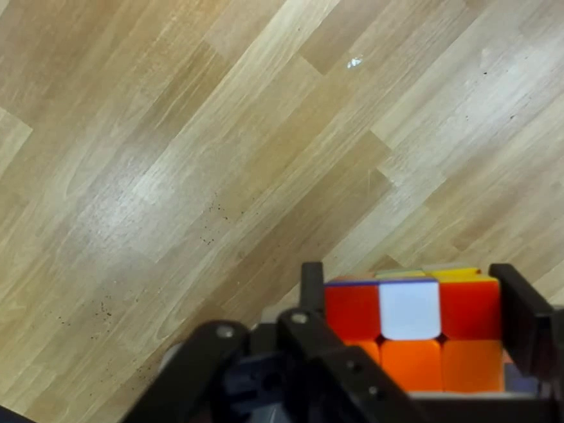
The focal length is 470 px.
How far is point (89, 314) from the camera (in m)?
0.412
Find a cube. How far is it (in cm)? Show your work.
Position in the image: (409, 296)
Edge pixels: (380, 311), (440, 308)
Size in the image = sqrt((440 - 380)^2 + (311 - 308)^2) = 60 px
Physical size ≈ 1.9 cm
Depth = focal length * physical size / size in the image = 470 * 1.9 / 60 = 14.9 cm
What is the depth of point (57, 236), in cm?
38.0
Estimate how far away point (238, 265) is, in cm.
40.4
